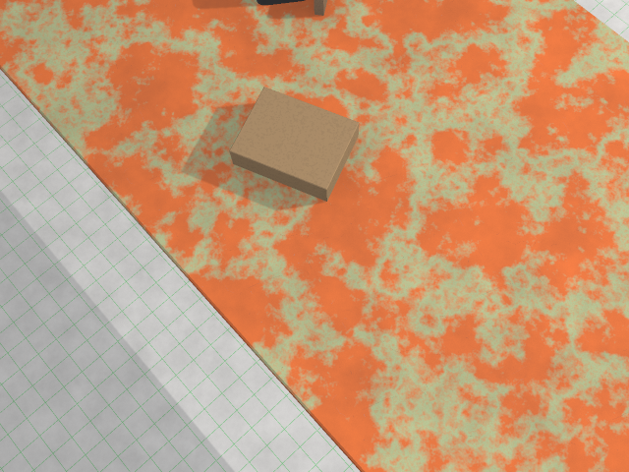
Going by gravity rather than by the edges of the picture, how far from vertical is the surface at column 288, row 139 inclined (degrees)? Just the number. 90
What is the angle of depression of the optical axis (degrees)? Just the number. 69
